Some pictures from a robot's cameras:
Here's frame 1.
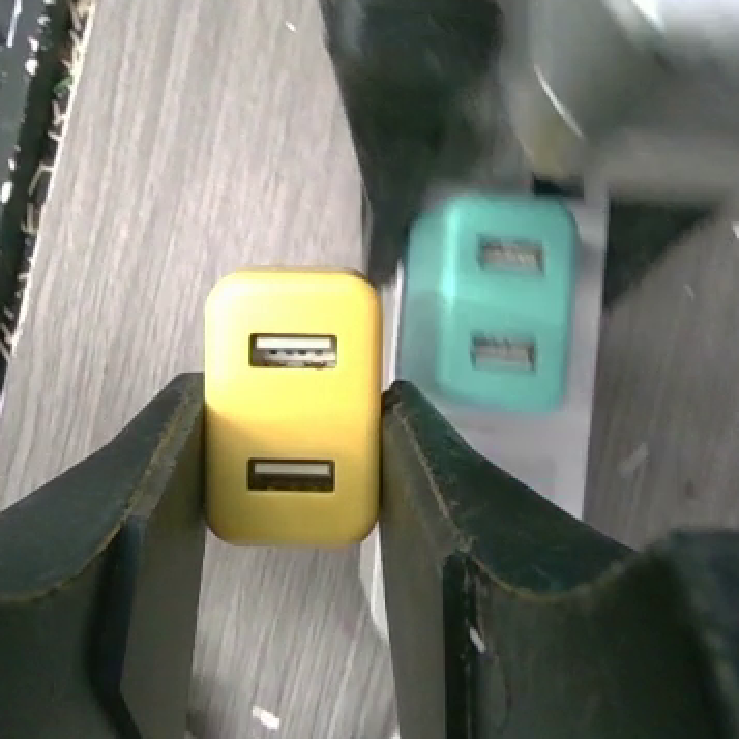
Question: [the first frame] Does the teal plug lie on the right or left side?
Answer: Right

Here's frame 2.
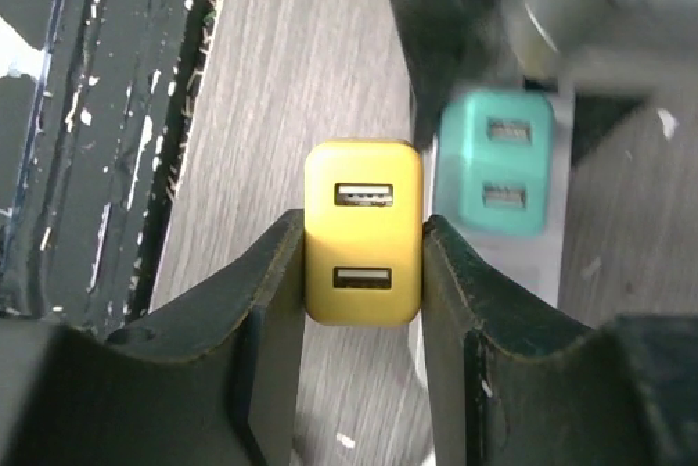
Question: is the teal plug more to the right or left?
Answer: Right

